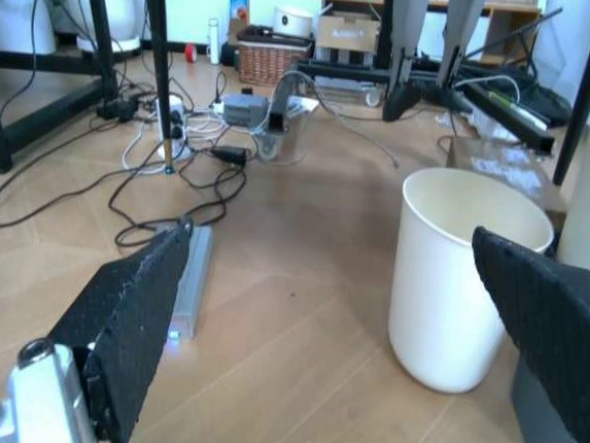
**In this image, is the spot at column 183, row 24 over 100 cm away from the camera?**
Yes

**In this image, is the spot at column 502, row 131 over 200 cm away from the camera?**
No

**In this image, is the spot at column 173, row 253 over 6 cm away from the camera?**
Yes

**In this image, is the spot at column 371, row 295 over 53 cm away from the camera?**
Yes

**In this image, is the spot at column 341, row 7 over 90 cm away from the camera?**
Yes

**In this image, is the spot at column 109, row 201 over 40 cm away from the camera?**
Yes

